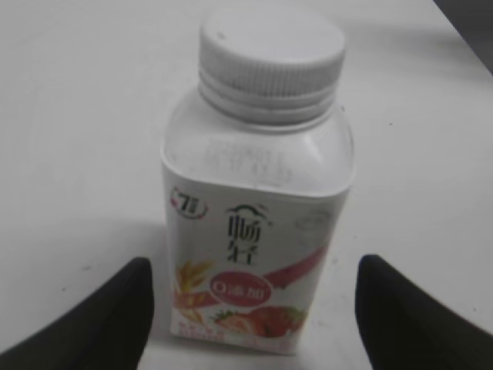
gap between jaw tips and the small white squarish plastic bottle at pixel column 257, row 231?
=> roughly 0.021 metres
